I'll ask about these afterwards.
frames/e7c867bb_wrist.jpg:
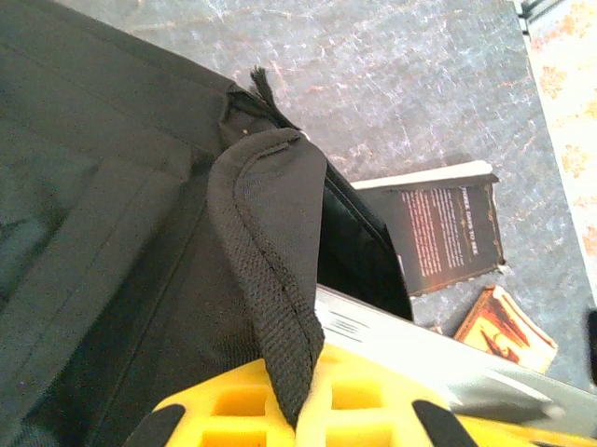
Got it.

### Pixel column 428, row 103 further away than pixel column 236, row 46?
Yes

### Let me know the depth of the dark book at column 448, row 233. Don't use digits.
Forty-five centimetres

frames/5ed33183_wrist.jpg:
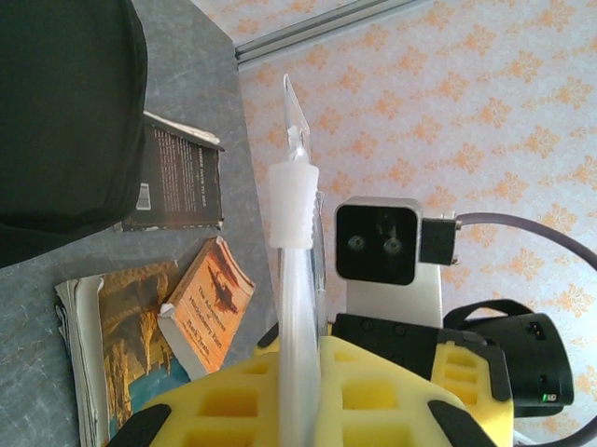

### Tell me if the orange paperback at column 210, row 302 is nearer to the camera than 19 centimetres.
No

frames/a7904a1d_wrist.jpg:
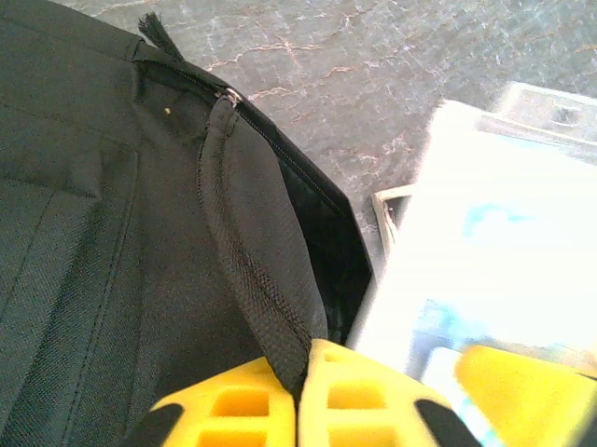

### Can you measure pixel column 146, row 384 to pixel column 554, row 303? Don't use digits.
Twenty centimetres

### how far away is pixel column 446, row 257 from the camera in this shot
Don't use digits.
Fourteen centimetres

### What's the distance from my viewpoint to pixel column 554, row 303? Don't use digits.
Fourteen centimetres

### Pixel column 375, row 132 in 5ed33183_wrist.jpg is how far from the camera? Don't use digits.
Seventy-five centimetres

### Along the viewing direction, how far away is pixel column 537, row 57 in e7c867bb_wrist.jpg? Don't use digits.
Sixty-three centimetres

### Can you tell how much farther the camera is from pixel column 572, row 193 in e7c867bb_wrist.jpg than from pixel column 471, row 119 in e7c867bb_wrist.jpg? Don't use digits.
Eleven centimetres

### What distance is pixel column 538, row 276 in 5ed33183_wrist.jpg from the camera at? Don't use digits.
Sixty-five centimetres

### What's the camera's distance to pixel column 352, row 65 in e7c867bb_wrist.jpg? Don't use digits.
Forty-five centimetres

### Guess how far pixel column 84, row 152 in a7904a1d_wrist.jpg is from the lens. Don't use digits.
Twenty-two centimetres

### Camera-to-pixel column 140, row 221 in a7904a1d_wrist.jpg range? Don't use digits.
Twenty-two centimetres

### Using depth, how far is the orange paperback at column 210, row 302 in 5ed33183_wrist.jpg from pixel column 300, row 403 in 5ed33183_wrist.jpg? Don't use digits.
Forty-three centimetres

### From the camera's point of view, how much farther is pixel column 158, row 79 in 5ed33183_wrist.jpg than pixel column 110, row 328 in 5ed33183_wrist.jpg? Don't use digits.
Seventeen centimetres

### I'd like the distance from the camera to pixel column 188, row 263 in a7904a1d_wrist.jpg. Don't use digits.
Twenty-three centimetres

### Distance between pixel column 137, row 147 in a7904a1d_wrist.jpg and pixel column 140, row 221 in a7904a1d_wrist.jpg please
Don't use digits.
Five centimetres

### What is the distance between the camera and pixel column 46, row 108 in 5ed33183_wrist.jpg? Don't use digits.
Twenty-three centimetres

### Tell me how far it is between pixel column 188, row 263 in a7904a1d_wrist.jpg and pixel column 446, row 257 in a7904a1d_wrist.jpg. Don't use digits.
Fifteen centimetres

